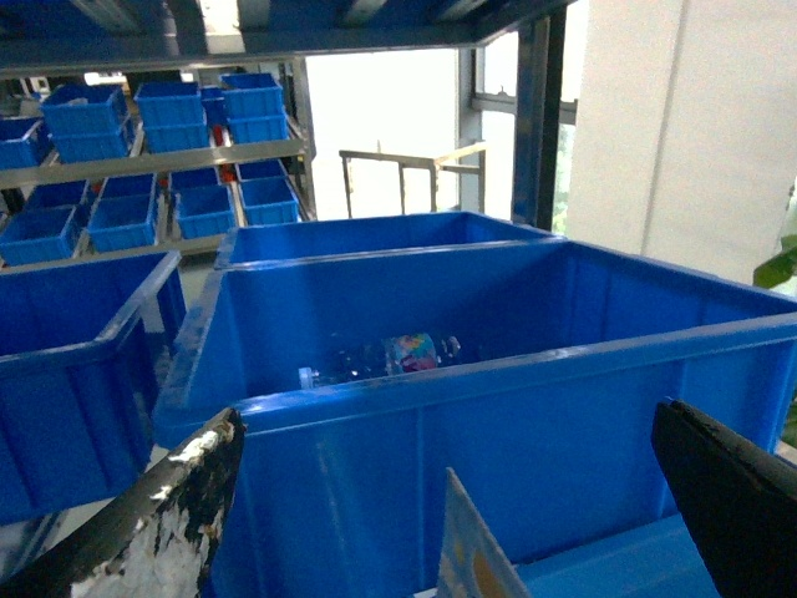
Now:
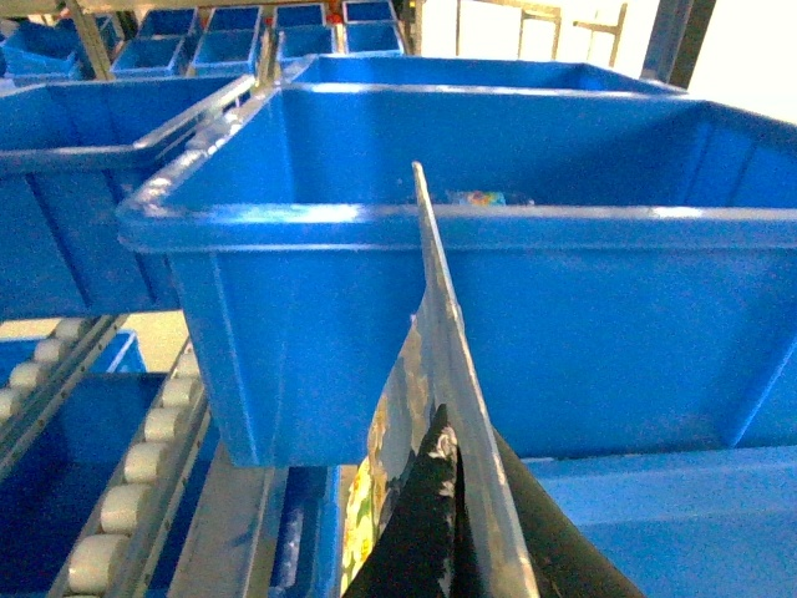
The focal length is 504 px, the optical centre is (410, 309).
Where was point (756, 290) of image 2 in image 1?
[640, 398]
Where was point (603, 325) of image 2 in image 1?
[542, 443]
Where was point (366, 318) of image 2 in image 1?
[363, 472]
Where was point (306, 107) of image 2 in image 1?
[248, 284]
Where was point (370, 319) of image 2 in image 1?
[366, 472]
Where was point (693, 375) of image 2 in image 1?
[613, 469]
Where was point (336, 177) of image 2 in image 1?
[278, 339]
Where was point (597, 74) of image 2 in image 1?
[480, 222]
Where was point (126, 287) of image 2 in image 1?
[76, 478]
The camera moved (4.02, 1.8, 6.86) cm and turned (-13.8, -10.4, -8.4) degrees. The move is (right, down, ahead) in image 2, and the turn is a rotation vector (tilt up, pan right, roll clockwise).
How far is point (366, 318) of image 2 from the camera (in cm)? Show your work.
Match in image 1: (363, 472)
Lens distortion: small
Corrected for the turn = (363, 472) rotated by (13.8, 10.4, 8.4) degrees = (441, 344)
Shift in x = 441 - 366 = 75 px
Pixels from centre = 441 - 410 = 31 px
Depth = (focal length * move right - pixels from centre * move ahead) / shift = (504 * 4.02 - 31 * 6.86) / 75 = (2026.08 - 212.66) / 75 = 1813.42 / 75 = 24.2 cm
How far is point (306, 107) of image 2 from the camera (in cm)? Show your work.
Match in image 1: (248, 284)
Lens distortion: small
Corrected for the turn = (248, 284) rotated by (13.8, 10.4, 8.4) degrees = (354, 145)
Shift in x = 354 - 306 = 48 px
Pixels from centre = 354 - 410 = -56 px
Depth = (focal length * move right - pixels from centre * move ahead) / shift = (504 * 4.02 - (-56) * 6.86) / 48 = (2026.08 - (-384.16)) / 48 = 2410.24 / 48 = 50.2 cm
